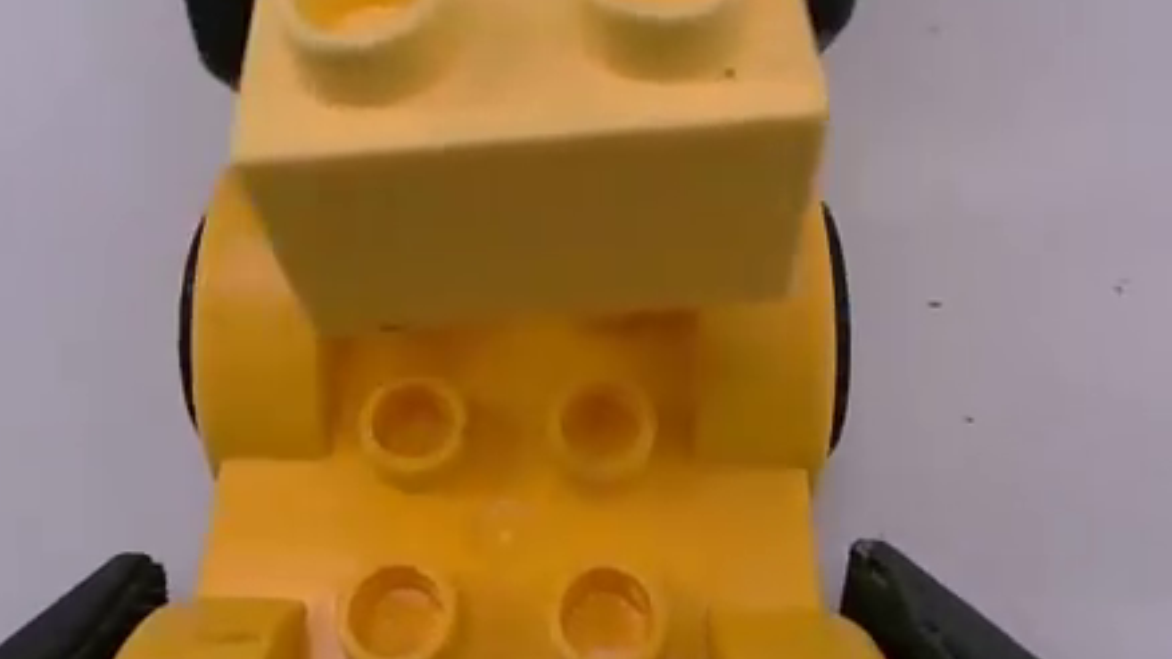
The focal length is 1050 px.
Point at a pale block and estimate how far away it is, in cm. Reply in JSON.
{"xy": [528, 199], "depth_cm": 6.0}
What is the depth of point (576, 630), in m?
0.078
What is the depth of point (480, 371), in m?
0.086
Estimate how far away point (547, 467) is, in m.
0.083
